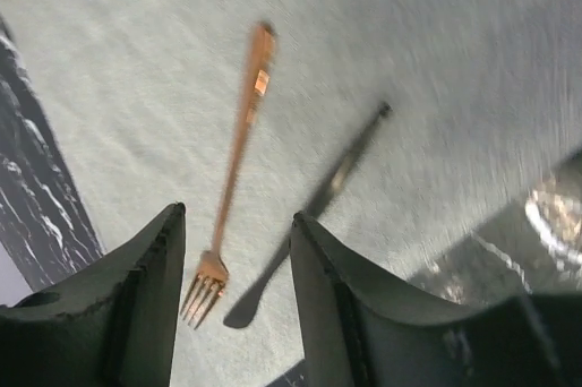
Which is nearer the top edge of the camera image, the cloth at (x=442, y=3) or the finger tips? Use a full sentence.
The cloth at (x=442, y=3) is closer to the top edge than the finger tips.
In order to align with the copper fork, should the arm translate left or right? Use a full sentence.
From the hand's current position, the copper fork is to the left.
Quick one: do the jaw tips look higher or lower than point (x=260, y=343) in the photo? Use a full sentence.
The jaw tips are higher in the photo.
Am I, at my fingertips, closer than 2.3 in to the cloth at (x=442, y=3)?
no
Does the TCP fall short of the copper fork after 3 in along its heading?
no
